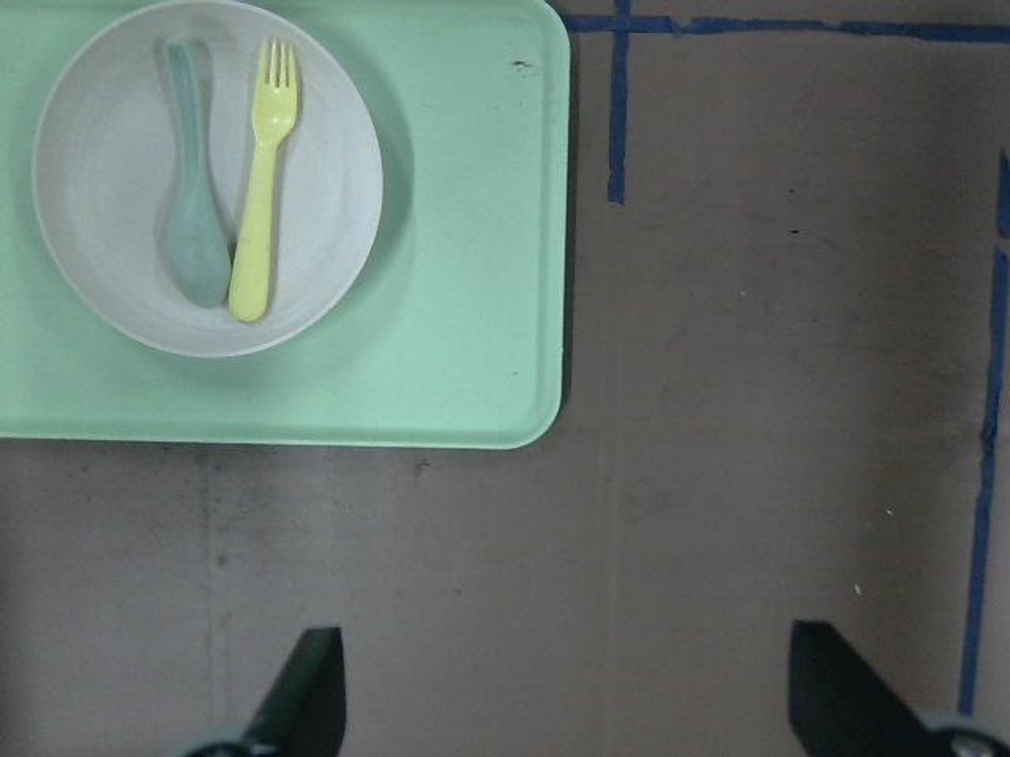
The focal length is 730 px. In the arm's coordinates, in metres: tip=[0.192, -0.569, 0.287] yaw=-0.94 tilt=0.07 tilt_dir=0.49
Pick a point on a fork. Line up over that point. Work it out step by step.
Fork: pixel (275, 95)
Spot straight below the gripper: (528, 460)
Error right in the image ≈ -0.141 m
Error up in the image ≈ 0.216 m
Image right, in the arm's axes = (cos(yaw), sin(yaw)) = (cos(-0.94), sin(-0.94)) = (0.590, -0.808)
Image up, in the arm's axes = (-sin(yaw), cos(yaw)) = (0.808, 0.590)
Move = error right × image right + error up × image up = -0.141 × (0.590, -0.808) + 0.216 × (0.808, 0.590) = (0.091, 0.241) m
Target = tip + move = (0.192, -0.569) + (0.091, 0.241) = (0.283, -0.328) m
Distance to move = √(0.091² + 0.241²) = 0.258 m
Lined up to begin with (within 0.02 m)? 0.258 ≥ 0.02, so no
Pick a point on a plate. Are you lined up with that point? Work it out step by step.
Plate: pixel (103, 161)
Spot straight below the gripper: (528, 460)
Error right in the image ≈ -0.245 m
Error up in the image ≈ 0.182 m
Image right, in the arm's axes = (cos(yaw), sin(yaw)) = (cos(-0.94), sin(-0.94)) = (0.590, -0.808)
Image up, in the arm's axes = (-sin(yaw), cos(yaw)) = (0.808, 0.590)
Move = error right × image right + error up × image up = -0.245 × (0.590, -0.808) + 0.182 × (0.808, 0.590) = (0.003, 0.305) m
Target = tip + move = (0.192, -0.569) + (0.003, 0.305) = (0.195, -0.264) m
Distance to move = √(0.003² + 0.305²) = 0.305 m
Lined up (within 0.02 m)? 0.305 ≥ 0.02, so no
